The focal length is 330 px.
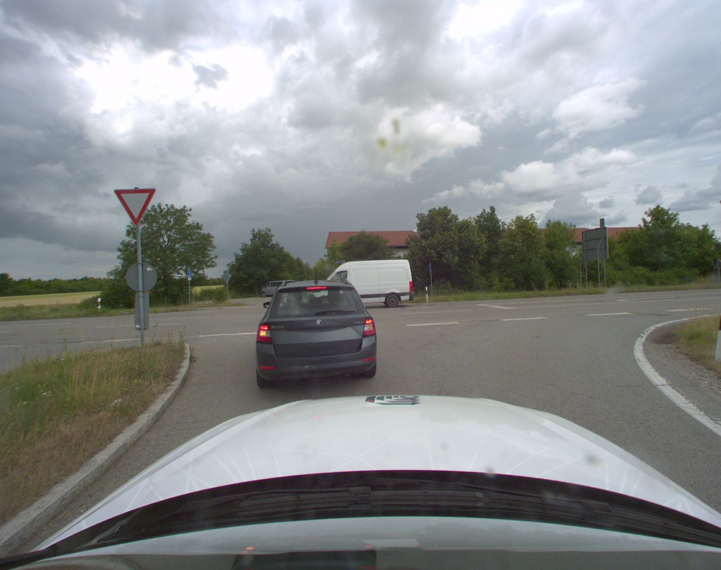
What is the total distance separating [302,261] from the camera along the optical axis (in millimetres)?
77455

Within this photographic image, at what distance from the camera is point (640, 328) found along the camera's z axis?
7540mm

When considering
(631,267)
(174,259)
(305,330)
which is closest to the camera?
(305,330)

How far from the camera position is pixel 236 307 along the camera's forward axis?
80.8 ft

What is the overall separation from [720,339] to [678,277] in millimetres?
34645

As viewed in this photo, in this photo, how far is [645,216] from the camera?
32.4 m

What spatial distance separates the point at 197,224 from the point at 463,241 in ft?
76.7

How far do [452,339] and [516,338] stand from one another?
144 centimetres

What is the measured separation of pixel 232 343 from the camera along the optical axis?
8269mm

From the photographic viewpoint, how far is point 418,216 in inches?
1215

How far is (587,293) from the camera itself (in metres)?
21.5

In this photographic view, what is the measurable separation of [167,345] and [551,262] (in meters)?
32.2

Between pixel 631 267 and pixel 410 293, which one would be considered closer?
pixel 410 293

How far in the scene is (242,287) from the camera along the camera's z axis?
1759 inches

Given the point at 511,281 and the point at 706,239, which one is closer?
the point at 511,281

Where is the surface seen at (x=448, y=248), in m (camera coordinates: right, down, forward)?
(7.84, -3.18, 28.16)

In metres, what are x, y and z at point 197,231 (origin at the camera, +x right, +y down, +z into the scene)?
(-14.23, -4.71, 30.26)

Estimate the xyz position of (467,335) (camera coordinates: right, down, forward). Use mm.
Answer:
(2608, 1203, 7750)

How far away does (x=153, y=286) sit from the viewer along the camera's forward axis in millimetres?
28544

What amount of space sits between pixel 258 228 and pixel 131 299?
19195mm

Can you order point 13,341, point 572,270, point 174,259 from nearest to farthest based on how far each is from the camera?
point 13,341 < point 174,259 < point 572,270

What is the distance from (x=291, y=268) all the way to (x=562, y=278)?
171ft
